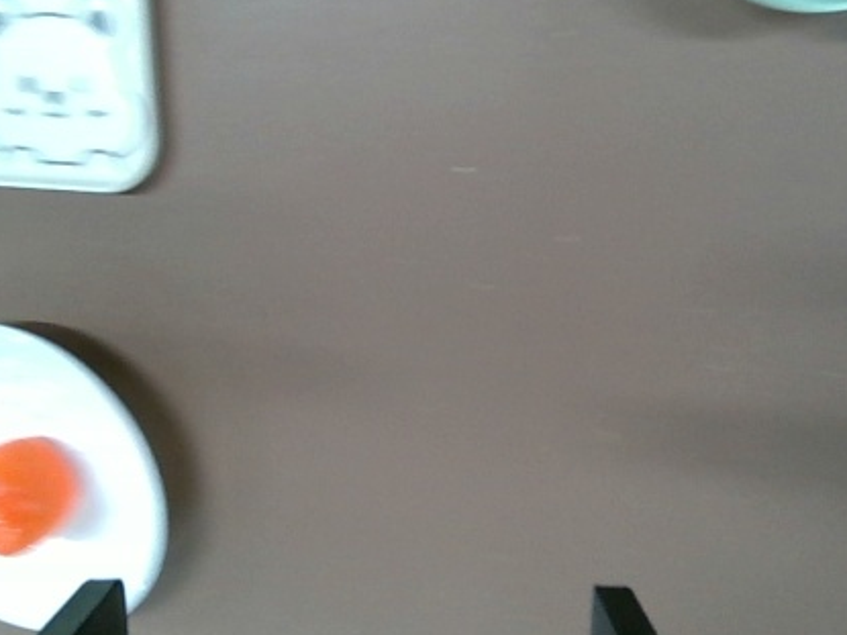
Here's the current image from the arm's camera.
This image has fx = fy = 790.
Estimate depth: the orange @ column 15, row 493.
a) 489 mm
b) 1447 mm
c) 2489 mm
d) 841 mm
a
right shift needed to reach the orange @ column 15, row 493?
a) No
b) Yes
a
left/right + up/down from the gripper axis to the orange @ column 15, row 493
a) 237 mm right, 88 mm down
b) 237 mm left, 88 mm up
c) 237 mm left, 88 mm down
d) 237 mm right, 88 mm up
c
